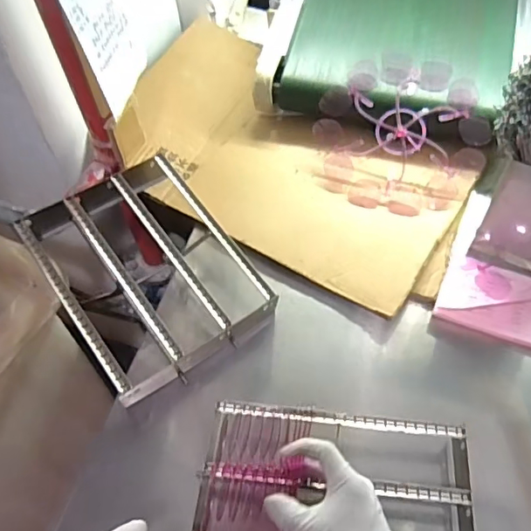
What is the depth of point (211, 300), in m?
0.718
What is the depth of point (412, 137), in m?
0.882
